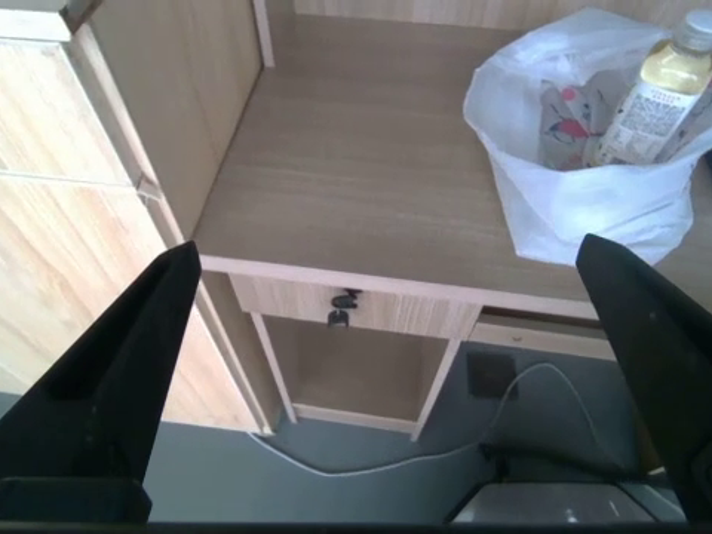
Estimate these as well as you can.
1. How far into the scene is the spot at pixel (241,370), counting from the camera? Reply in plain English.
Around 768 mm.
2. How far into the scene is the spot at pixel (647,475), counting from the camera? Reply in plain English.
Around 1058 mm.
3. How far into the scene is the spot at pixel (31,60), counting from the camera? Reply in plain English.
Around 317 mm.
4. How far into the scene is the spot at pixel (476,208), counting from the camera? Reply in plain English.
Around 551 mm.
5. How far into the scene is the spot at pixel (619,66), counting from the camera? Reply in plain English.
Around 617 mm.
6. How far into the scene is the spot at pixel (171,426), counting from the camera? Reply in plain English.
Around 1107 mm.
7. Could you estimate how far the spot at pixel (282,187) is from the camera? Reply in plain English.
The depth is 562 mm.
